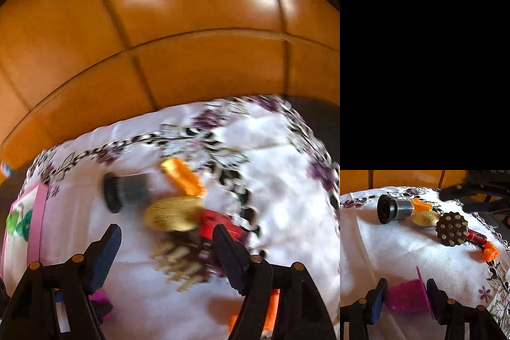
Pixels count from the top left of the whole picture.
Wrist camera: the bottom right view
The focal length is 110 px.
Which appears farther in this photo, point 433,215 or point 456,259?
point 433,215

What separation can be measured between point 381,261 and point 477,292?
15.2 centimetres

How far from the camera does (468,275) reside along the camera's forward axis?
0.16 m

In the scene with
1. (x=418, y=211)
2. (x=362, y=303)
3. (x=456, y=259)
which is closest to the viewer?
(x=362, y=303)

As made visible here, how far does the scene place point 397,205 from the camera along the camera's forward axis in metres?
0.17

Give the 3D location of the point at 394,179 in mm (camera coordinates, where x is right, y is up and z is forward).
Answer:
(-116, 329, 358)

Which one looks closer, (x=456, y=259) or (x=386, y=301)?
(x=386, y=301)

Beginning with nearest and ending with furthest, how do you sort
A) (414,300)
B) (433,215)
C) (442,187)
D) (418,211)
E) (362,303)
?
(362,303), (414,300), (433,215), (418,211), (442,187)

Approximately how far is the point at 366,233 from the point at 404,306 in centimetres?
13.7

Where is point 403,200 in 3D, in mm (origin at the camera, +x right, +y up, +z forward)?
(-39, 107, 186)

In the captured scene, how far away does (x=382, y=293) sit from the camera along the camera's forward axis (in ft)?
0.29

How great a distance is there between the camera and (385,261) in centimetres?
13.6

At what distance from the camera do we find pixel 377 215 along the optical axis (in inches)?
7.72

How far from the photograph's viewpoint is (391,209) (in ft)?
0.53

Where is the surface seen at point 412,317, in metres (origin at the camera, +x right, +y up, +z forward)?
(-0.011, -0.068, 0.101)

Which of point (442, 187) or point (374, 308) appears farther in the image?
point (442, 187)

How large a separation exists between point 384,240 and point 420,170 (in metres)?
0.45

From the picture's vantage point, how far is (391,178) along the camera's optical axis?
1.142ft

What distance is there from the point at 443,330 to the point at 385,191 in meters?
0.39

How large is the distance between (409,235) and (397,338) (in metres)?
0.16

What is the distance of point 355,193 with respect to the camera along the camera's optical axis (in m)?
0.25

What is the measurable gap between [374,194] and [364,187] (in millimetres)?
122

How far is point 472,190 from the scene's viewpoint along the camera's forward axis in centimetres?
9.5
